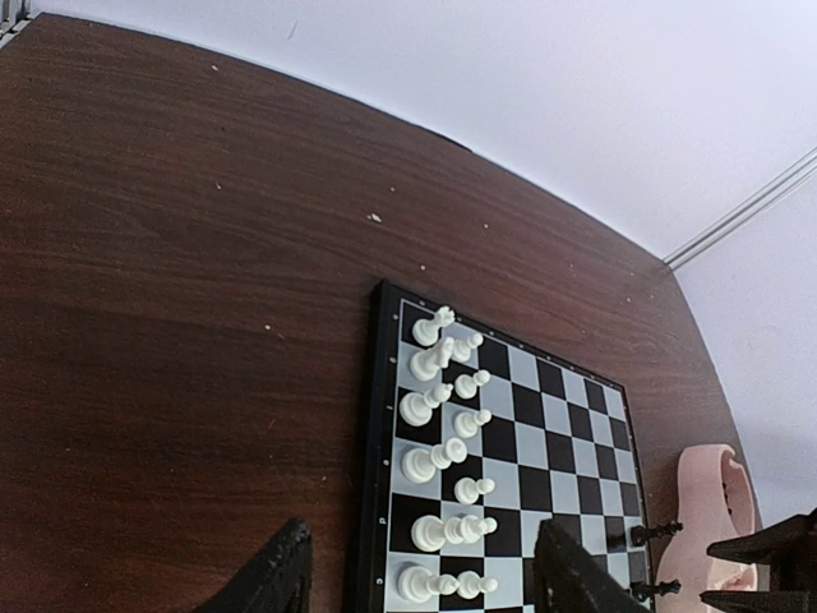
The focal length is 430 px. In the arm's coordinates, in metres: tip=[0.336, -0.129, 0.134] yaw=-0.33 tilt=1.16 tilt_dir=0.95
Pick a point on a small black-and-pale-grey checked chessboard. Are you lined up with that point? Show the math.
Small black-and-pale-grey checked chessboard: pixel (554, 447)
Where the gripper would land, going straight down: (281, 561)
Gap right in the image ≈ 0.187 m
Gap up in the image ≈ 0.093 m
Image right, in the arm's axes = (cos(yaw), sin(yaw)) = (cos(-0.33), sin(-0.33)) = (0.946, -0.324)
Image up, in the arm's axes = (-sin(yaw), cos(yaw)) = (0.324, 0.946)
Move = gap right × image right + gap up × image up = 0.187 × (0.946, -0.324) + 0.093 × (0.324, 0.946) = (0.207, 0.027) m
Goal = tip + move = (0.336, -0.129) + (0.207, 0.027) = (0.543, -0.102) m
Distance to move = √(0.207² + 0.027²) = 0.209 m
Lined up (within 0.02 m)? 0.209 ≥ 0.02, so no
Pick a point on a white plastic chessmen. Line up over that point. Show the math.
White plastic chessmen: pixel (421, 462)
Where the gripper would land, going straight down: (281, 561)
Gap right in the image ≈ 0.065 m
Gap up in the image ≈ 0.060 m
Image right, in the arm's axes = (cos(yaw), sin(yaw)) = (cos(-0.33), sin(-0.33)) = (0.946, -0.324)
Image up, in the arm's axes = (-sin(yaw), cos(yaw)) = (0.324, 0.946)
Move = gap right × image right + gap up × image up = 0.065 × (0.946, -0.324) + 0.060 × (0.324, 0.946) = (0.081, 0.036) m
Goal = tip + move = (0.336, -0.129) + (0.081, 0.036) = (0.417, -0.093) m
Distance to move = √(0.081² + 0.036²) = 0.089 m
Lined up already (within 0.02 m)? 0.089 ≥ 0.02, so no
